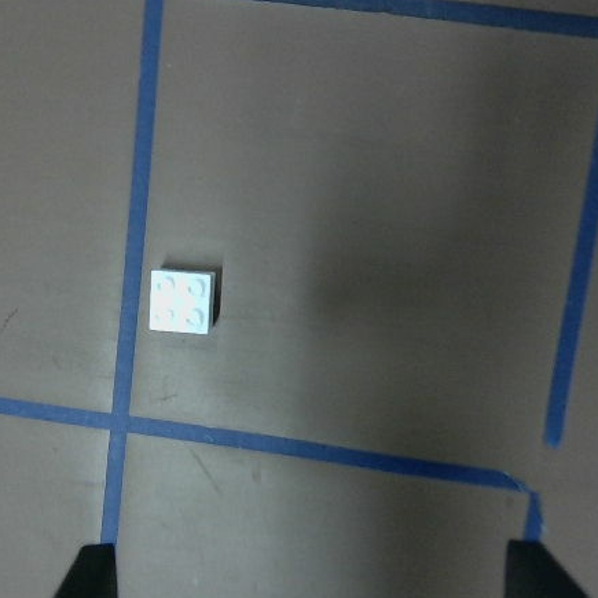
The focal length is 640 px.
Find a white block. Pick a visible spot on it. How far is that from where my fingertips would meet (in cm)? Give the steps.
Where the fingertips would meet: pixel (314, 548), depth ≈ 16.0 cm
White block: pixel (183, 296), depth ≈ 33.9 cm
Ahead = object depth − fingertip depth = 33.9 − 16.0 = 17.9 cm
Right of the fingertips ≈ -5.6 cm
Down from the fingertips ≈ -7.0 cm
Distance = √(ahead² + right² + down²) = √(17.9² + (-5.6)² + (-7.0)²) = 20.0 cm
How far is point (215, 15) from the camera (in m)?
0.334
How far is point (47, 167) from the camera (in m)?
0.352
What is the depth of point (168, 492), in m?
0.374
